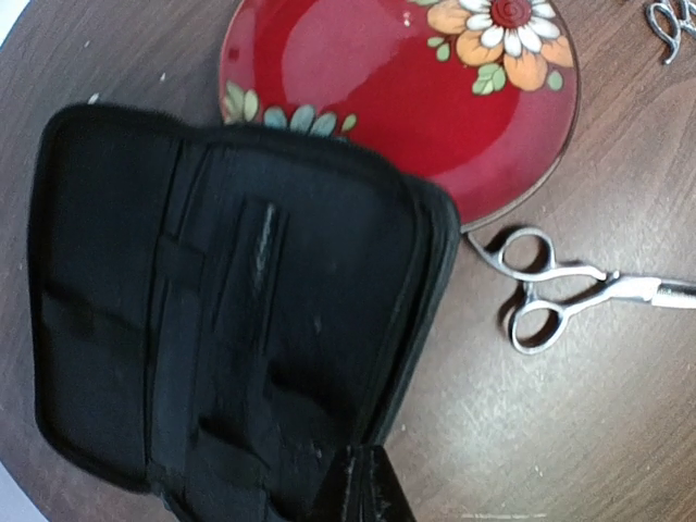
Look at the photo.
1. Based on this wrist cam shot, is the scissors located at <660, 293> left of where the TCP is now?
nope
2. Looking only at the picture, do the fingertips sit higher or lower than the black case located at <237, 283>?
lower
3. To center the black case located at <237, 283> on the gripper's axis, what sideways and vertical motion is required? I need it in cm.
left by 4.7, up by 2.7
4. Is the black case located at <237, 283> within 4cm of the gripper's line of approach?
nope
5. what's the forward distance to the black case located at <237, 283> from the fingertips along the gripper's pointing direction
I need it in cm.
5.7
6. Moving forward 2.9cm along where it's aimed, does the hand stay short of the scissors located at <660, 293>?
yep
